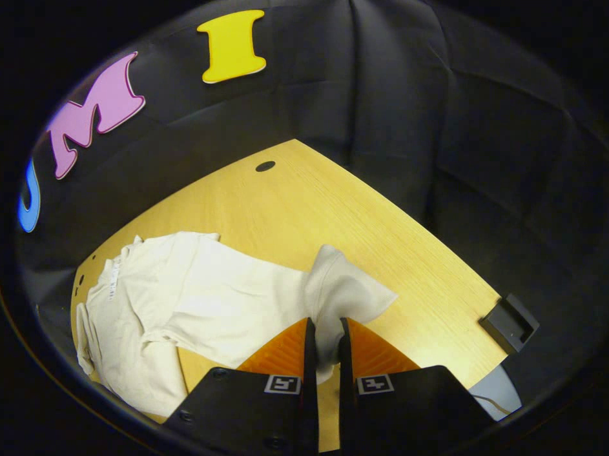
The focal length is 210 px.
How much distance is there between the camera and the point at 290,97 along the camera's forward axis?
52.5cm

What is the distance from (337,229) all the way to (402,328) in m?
0.187

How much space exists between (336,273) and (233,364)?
16.8cm

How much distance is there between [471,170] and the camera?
15.70 inches

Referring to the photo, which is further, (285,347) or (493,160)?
(493,160)

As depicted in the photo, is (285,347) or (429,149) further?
(429,149)

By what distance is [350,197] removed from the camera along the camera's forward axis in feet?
1.195

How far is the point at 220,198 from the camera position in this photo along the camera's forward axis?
45.4cm

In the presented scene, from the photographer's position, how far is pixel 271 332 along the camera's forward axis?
200 millimetres

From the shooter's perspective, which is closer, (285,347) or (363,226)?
(285,347)

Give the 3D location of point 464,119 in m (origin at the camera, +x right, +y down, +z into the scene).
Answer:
(0.397, -0.325, 0.340)

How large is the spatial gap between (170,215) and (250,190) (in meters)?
0.249

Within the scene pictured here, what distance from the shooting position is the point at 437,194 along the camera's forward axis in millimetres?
542

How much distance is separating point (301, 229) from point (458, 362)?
307 mm

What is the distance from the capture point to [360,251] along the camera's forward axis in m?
0.274

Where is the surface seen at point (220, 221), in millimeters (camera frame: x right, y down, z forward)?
(-166, -15, 385)

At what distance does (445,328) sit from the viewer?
6.51 inches

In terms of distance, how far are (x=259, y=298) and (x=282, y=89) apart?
0.626 metres

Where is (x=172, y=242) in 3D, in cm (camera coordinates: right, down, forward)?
(-26.3, 2.9, 35.2)

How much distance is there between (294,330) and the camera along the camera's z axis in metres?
0.120

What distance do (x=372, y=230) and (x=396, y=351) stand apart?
231mm

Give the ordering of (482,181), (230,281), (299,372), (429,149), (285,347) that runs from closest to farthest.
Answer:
(299,372) < (285,347) < (230,281) < (482,181) < (429,149)

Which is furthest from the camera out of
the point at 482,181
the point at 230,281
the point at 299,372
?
the point at 482,181
